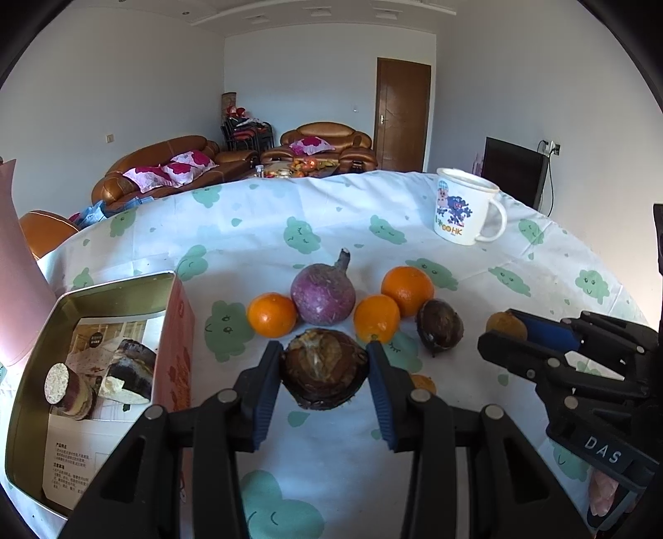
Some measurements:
**Question:** Camera distance of the printed mug @ (466, 195)?
**Answer:** 286 mm

**Question:** Planning a pinch grasp: is the dark brown wrinkled fruit @ (323, 365) narrower than the 77 mm finger gap?
**Answer:** yes

**Question:** Calculate the distance from the printed mug @ (466, 195) to the dark brown wrinkled fruit @ (323, 365).
**Answer:** 305 mm

